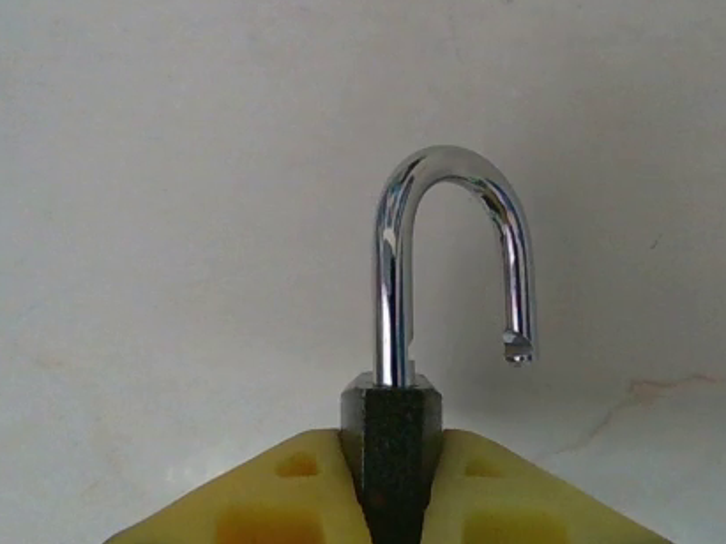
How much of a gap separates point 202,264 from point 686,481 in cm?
9.3

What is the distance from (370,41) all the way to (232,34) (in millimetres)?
26

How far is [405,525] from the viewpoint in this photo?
7.6 cm

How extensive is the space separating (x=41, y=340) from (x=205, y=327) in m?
0.040

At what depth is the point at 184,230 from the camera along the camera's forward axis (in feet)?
0.440

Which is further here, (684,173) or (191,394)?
(191,394)

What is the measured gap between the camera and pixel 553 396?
0.118 metres

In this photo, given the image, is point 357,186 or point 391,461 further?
point 357,186

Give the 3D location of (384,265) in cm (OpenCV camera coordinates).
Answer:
(0.3, -0.1, 8.4)

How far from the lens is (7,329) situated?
15.2cm

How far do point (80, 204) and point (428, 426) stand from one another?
94mm

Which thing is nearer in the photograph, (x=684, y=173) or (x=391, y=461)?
(x=391, y=461)

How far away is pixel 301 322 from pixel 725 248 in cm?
7.3

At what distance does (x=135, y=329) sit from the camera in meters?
0.142

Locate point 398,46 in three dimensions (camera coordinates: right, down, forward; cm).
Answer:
(0.6, -3.8, 11.5)

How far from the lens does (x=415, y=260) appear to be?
4.76 inches

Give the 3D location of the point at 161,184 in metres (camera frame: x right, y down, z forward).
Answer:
(-0.039, -0.017, 0.134)

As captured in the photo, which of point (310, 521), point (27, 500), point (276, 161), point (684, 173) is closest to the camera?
point (310, 521)

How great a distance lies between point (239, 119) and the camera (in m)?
0.127

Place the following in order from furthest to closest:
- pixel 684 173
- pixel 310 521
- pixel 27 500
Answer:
pixel 27 500, pixel 684 173, pixel 310 521

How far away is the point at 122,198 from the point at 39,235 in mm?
22

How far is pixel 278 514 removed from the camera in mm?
74

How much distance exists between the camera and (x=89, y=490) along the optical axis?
0.153 meters
